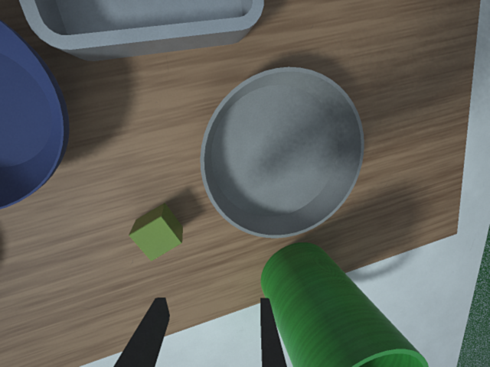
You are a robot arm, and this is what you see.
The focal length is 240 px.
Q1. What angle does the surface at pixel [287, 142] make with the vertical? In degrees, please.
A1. 90°.

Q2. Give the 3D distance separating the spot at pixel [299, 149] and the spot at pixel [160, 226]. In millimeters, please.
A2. 117 millimeters.

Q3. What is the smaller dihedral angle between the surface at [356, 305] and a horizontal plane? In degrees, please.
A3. 90°.

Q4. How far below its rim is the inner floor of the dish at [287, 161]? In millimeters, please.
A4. 20 millimeters.

